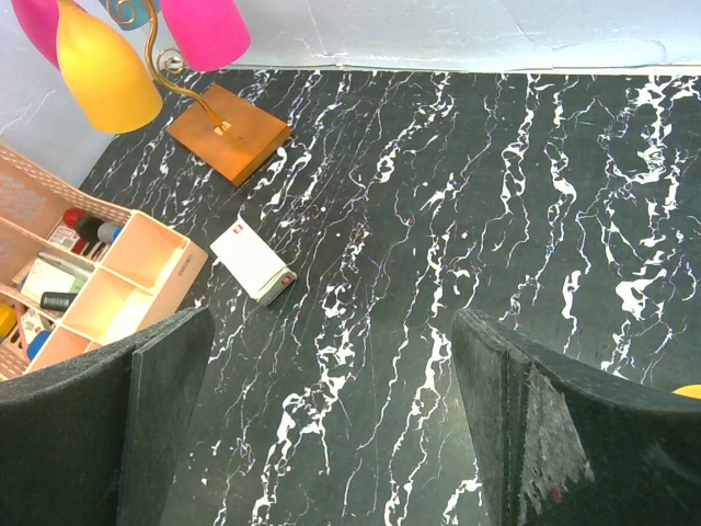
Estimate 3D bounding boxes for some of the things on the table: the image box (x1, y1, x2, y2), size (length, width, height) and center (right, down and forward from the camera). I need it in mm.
1. white small box: [210, 219, 297, 306]; [114, 55, 36]; [-117, 3, 538] mm

